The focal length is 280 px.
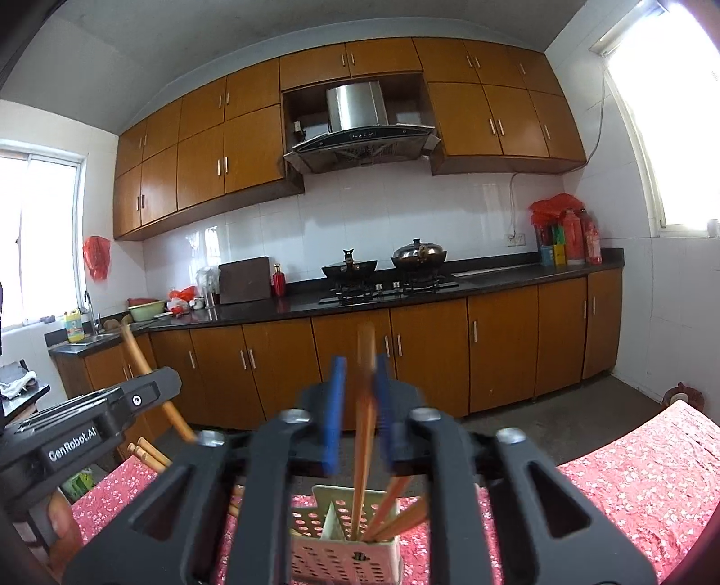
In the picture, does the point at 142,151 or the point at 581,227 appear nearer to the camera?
the point at 581,227

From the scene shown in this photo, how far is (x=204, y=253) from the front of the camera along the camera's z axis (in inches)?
76.32

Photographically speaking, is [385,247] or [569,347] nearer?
[569,347]

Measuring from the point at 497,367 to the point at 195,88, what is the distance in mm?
2806

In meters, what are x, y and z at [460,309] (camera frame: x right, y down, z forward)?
(0.484, 0.080, 1.280)

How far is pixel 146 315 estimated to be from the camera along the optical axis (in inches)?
66.12

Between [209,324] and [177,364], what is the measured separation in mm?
422

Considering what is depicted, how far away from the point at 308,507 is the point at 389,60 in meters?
2.033

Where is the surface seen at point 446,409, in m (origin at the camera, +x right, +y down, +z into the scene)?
(0.471, 0.630, 1.362)

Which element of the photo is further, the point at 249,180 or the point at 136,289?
the point at 136,289

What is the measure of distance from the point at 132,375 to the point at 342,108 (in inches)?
81.69

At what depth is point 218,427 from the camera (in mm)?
1486

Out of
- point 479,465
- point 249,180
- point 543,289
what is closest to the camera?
point 479,465

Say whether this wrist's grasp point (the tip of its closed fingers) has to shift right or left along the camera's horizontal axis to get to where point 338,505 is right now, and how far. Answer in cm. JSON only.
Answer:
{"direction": "left", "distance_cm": 2.1}

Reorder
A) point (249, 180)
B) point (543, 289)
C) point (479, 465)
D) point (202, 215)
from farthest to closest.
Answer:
point (202, 215)
point (249, 180)
point (543, 289)
point (479, 465)

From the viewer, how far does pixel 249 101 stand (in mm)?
1394

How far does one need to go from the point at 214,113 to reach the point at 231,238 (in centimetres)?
95.4

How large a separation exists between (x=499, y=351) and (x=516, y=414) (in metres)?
0.433

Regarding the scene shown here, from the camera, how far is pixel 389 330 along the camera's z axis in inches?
51.85

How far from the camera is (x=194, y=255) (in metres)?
1.950

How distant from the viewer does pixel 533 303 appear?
124.8 centimetres

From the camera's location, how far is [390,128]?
1.293 meters

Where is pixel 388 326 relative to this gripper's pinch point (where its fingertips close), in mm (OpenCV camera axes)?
(134, 126, 1185)

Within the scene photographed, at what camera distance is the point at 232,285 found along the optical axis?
1.866 m

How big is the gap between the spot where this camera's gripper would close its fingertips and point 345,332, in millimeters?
1212

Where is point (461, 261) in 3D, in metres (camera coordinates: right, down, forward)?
(0.685, -0.210, 1.789)

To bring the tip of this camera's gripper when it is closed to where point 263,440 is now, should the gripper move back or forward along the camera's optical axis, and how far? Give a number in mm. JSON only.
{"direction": "back", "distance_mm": 65}
